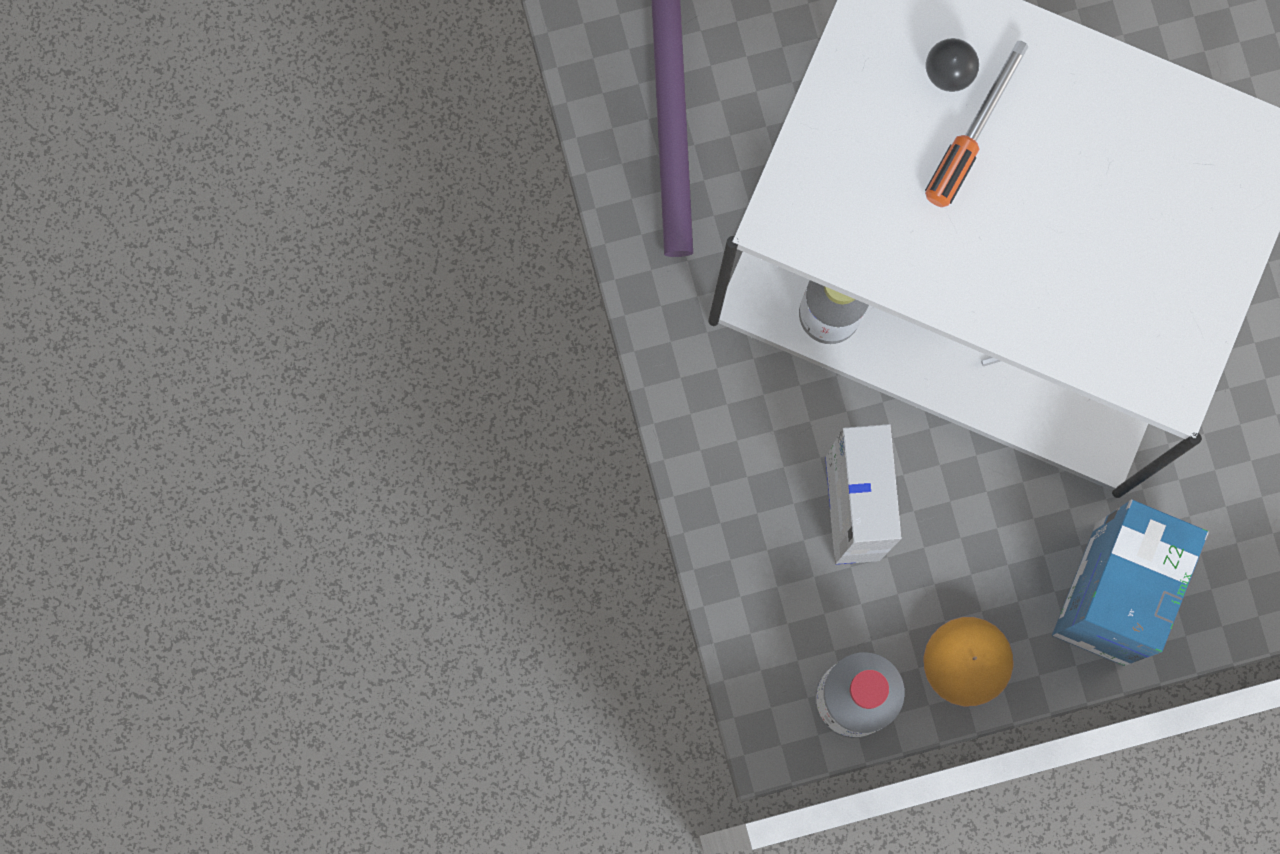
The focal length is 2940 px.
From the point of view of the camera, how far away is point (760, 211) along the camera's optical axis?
218.3cm

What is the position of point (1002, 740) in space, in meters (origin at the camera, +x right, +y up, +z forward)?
(0.390, -0.338, 3.164)

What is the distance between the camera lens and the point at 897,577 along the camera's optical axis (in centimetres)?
246.6

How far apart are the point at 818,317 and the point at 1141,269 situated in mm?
309

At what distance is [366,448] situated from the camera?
3197mm

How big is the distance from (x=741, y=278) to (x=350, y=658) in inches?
34.31

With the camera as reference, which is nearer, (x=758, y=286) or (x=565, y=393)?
(x=758, y=286)

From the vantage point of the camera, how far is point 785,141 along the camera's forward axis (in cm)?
219.1

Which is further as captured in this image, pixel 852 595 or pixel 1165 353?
pixel 852 595

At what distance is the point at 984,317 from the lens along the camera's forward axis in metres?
2.174

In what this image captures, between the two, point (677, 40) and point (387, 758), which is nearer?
point (677, 40)

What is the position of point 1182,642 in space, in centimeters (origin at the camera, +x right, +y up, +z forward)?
(45.5, -18.1, 246.2)

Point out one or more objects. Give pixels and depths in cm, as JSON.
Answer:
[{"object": "ball", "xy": [952, 65], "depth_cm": 216.2}]

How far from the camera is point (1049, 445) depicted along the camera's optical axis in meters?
2.468

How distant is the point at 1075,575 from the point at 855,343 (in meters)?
0.268

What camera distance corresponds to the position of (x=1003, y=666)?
7.866ft

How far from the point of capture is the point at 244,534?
318.1cm

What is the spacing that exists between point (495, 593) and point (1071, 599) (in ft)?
2.979
